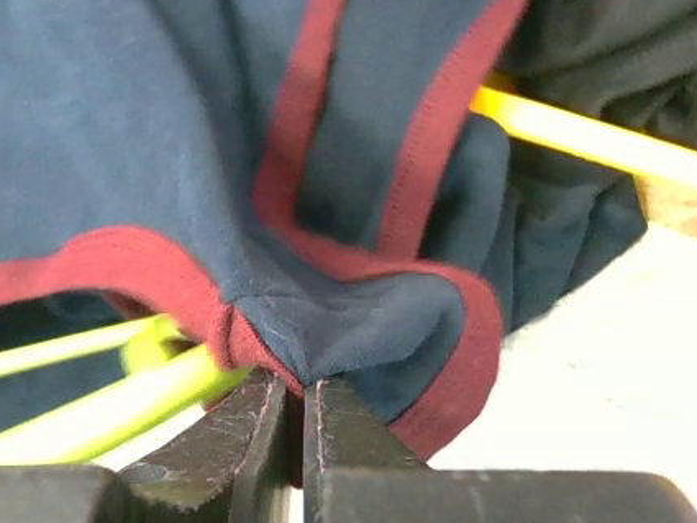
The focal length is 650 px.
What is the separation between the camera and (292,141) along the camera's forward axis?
227mm

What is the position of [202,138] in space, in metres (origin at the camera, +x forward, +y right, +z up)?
(0.188, -0.043, 0.036)

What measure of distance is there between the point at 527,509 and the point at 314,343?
0.092 meters

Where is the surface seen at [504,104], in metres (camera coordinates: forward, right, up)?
(0.232, 0.055, 0.056)

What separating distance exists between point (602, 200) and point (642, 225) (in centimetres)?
2.5

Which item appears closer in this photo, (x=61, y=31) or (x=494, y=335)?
(x=494, y=335)

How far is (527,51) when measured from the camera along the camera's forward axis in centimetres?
24.4

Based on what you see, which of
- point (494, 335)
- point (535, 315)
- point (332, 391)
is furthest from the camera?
point (535, 315)

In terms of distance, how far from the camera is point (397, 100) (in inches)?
8.68

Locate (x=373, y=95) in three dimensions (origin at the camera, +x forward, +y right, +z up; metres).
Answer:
(0.222, 0.008, 0.056)

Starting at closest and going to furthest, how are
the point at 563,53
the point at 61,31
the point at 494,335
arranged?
the point at 494,335, the point at 61,31, the point at 563,53

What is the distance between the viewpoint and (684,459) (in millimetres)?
283

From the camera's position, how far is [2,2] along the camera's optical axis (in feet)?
0.790

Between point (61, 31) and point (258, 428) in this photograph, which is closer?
point (258, 428)

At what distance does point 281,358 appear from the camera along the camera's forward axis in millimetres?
121

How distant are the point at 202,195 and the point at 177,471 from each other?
0.114 m

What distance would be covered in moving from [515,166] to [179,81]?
142 millimetres

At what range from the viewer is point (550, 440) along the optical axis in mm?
290

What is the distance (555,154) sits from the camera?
261 mm

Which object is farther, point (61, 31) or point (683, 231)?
point (683, 231)

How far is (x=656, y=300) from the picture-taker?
284 mm

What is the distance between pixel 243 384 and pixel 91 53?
15.2 cm

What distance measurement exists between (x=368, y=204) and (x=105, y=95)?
0.310 ft
